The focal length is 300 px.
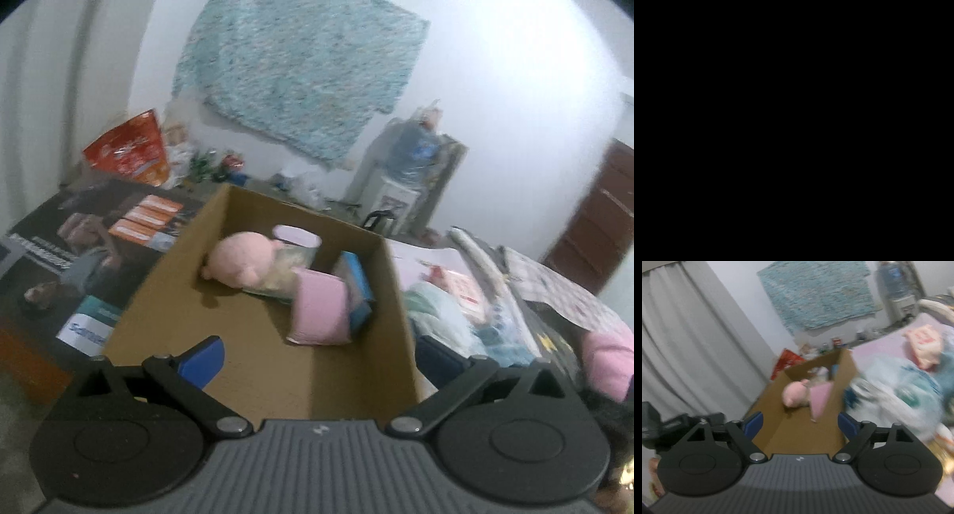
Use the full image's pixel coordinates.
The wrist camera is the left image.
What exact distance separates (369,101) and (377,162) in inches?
16.39

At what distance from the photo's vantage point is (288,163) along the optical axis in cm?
183.5

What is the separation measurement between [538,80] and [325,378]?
98.36 inches

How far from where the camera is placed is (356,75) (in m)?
1.497

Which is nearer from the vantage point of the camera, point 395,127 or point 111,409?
point 111,409

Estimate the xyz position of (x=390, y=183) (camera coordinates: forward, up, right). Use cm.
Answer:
(172.1, 53.3, 43.1)

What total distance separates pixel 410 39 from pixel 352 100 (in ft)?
1.885

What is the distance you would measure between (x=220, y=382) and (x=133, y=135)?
1310 mm

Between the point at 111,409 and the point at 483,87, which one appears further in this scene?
the point at 483,87

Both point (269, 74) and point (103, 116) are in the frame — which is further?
point (269, 74)

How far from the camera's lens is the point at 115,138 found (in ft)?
3.294

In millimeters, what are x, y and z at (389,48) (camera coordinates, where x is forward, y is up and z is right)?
(1384, 1342, 423)

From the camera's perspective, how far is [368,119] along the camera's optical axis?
1.683 meters

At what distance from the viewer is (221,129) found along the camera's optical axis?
1631 millimetres

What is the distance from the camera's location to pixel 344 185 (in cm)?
196.9

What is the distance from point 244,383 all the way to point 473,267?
0.724 metres

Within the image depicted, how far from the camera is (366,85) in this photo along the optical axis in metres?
1.539

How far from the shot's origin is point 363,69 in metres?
1.472

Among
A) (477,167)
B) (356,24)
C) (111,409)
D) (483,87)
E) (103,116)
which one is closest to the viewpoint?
(111,409)

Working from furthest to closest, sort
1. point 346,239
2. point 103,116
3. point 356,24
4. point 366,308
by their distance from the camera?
1. point 356,24
2. point 103,116
3. point 346,239
4. point 366,308

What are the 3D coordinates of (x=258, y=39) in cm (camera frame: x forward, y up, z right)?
(129.7, 132.5, -35.7)

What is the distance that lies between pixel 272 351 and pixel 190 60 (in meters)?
1.782

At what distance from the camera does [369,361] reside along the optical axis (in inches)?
15.17
